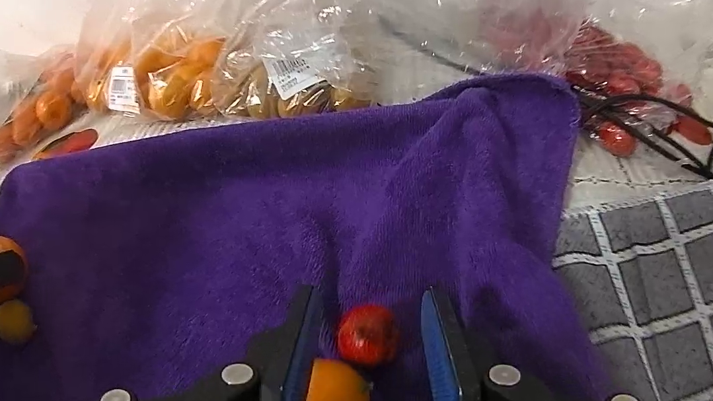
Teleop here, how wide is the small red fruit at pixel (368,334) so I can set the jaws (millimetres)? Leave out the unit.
23

